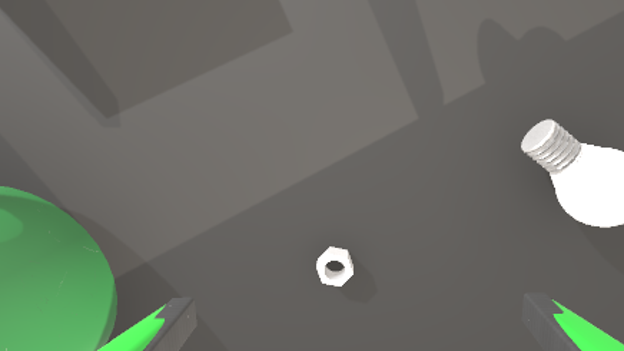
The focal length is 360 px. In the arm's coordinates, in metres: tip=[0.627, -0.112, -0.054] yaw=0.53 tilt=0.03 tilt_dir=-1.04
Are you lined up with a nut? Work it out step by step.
Nut: pixel (335, 275)
Going straight down, the gripper lands at: (358, 261)
Error right in the image ≈ -0.008 m
Error up in the image ≈ -0.004 m
Image right, in the arm's axes = (cos(yaw), sin(yaw)) = (cos(0.53), sin(0.53)) = (0.863, 0.506)
Image up, in the arm's axes = (-sin(yaw), cos(yaw)) = (-0.506, 0.863)
Move = error right × image right + error up × image up = -0.008 × (0.863, 0.506) + (-0.004) × (-0.506, 0.863) = (-0.005, -0.008) m
New position = tip + move = (0.627, -0.112) + (-0.005, -0.008) = (0.622, -0.120) m
Distance to move = √((-0.005)² + (-0.008)²) = 0.009 m
Lined up (within 0.02 m)? 0.009 < 0.02, so yes
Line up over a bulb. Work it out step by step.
Bulb: pixel (588, 176)
Going straight down, the gripper lands at: (358, 261)
Error right in the image ≈ 0.075 m
Error up in the image ≈ 0.039 m
Image right, in the arm's axes = (cos(yaw), sin(yaw)) = (cos(0.53), sin(0.53)) = (0.863, 0.506)
Image up, in the arm's axes = (-sin(yaw), cos(yaw)) = (-0.506, 0.863)
Move = error right × image right + error up × image up = 0.075 × (0.863, 0.506) + 0.039 × (-0.506, 0.863) = (0.045, 0.072) m
New position = tip + move = (0.627, -0.112) + (0.045, 0.072) = (0.672, -0.040) m
Distance to move = √(0.045² + 0.072²) = 0.085 m
Lined up to begin with (within 0.02 m)? 0.085 ≥ 0.02, so no
